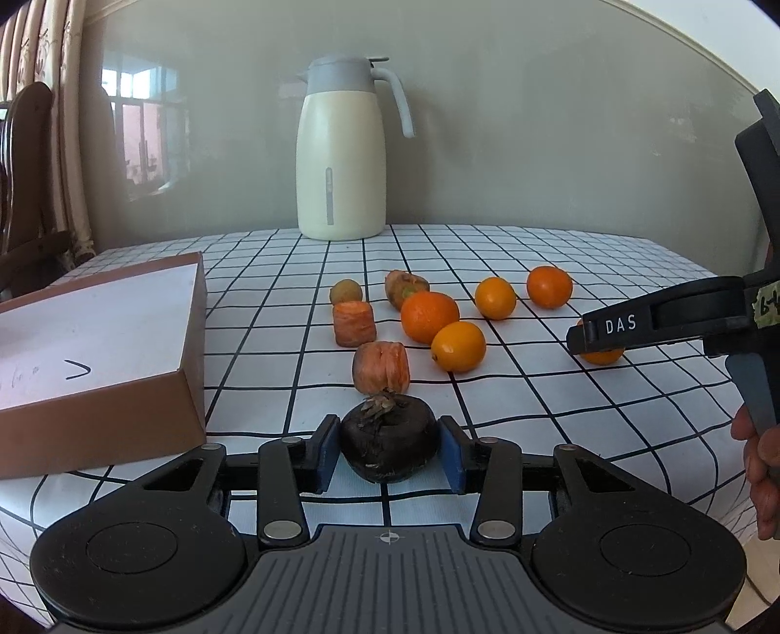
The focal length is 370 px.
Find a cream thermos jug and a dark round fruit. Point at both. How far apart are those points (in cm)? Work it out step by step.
Cream thermos jug: at (340, 152), depth ≈ 44.2 cm
Dark round fruit: at (385, 447), depth ≈ 13.1 cm
Gap across the image ≈ 29.5 cm
Depth gap = 44.2 - 13.1 = 31.1 cm
Distance = √(gap across the image² + depth gap²) = √(29.5² + 31.1²) = 42.9 cm
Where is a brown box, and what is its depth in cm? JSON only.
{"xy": [101, 355], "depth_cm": 22.5}
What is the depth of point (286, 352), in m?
0.246
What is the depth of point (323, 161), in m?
0.446
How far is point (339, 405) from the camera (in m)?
0.197
